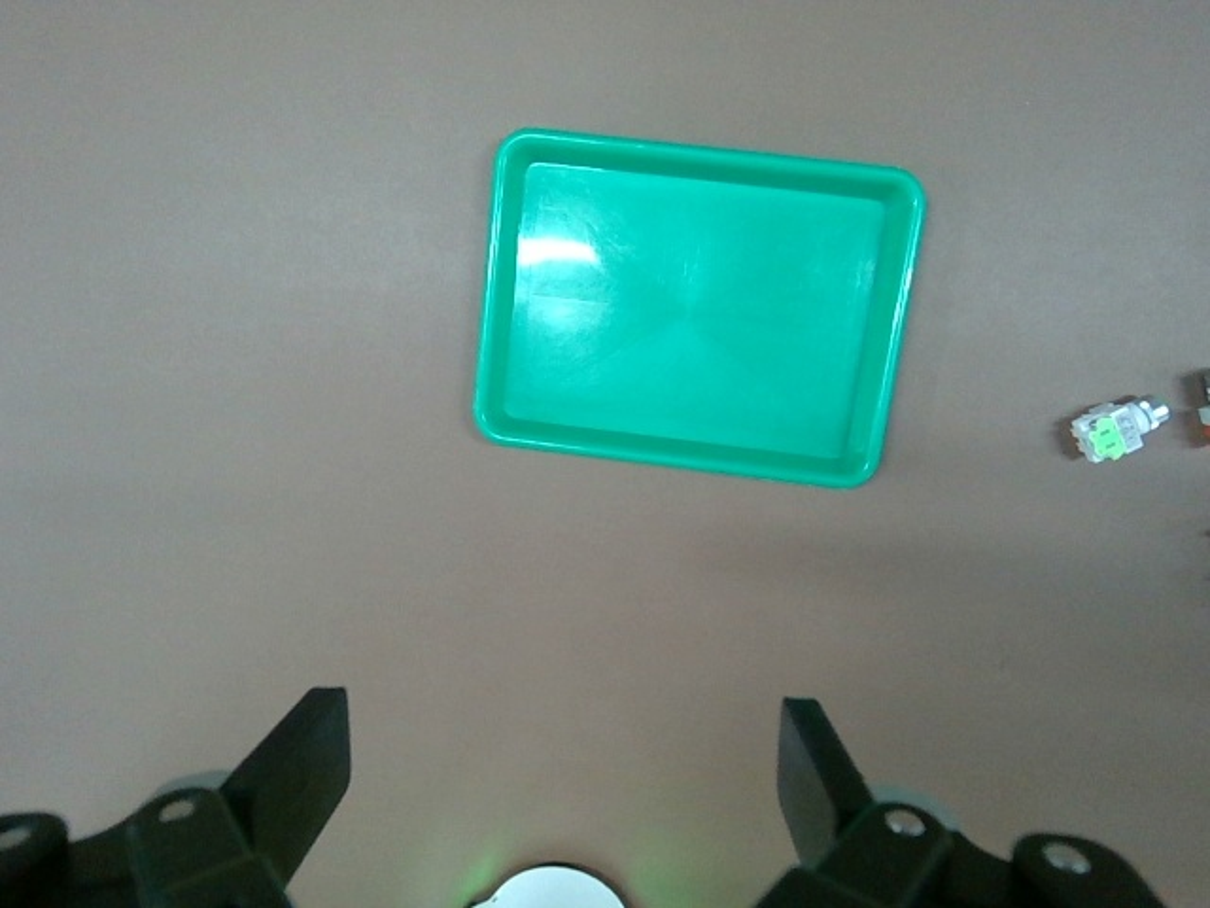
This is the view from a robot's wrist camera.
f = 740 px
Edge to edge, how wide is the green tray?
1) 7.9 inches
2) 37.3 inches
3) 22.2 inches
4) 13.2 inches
4
